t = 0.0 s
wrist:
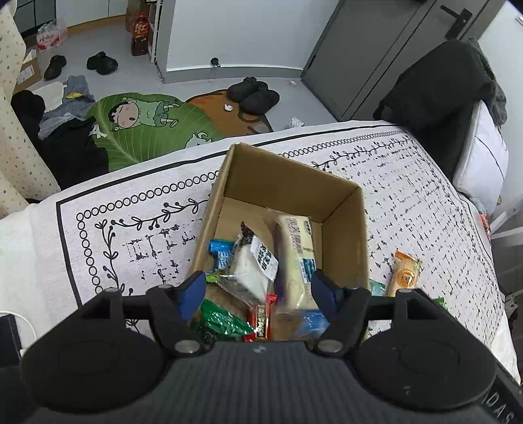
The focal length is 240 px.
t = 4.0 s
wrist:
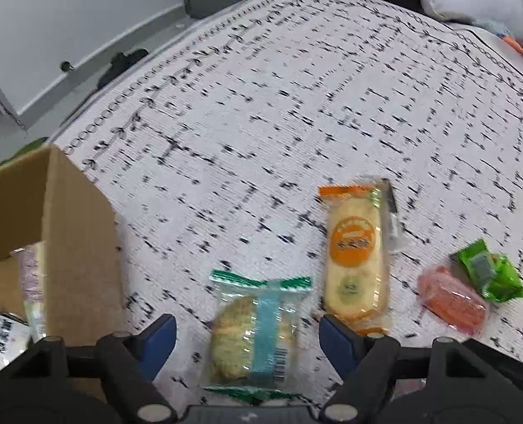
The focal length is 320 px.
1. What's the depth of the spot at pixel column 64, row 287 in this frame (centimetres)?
12.5
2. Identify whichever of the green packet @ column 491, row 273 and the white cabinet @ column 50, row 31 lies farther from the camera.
white cabinet
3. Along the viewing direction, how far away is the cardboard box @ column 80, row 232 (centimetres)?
15.6
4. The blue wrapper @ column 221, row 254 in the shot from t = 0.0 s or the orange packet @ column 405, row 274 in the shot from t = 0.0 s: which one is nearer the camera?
blue wrapper
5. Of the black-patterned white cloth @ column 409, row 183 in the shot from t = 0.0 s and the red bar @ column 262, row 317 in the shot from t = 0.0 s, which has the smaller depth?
red bar
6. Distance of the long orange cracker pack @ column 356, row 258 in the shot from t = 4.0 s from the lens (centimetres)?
17.8
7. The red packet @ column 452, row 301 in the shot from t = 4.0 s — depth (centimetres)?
16.9
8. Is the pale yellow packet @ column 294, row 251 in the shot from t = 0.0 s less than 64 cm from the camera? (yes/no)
yes
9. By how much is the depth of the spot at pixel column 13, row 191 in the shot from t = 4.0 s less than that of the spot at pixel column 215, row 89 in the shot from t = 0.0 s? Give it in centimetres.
97.0
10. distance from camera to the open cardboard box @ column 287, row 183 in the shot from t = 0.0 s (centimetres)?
28.1
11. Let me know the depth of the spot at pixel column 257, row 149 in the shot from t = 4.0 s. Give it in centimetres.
25.6
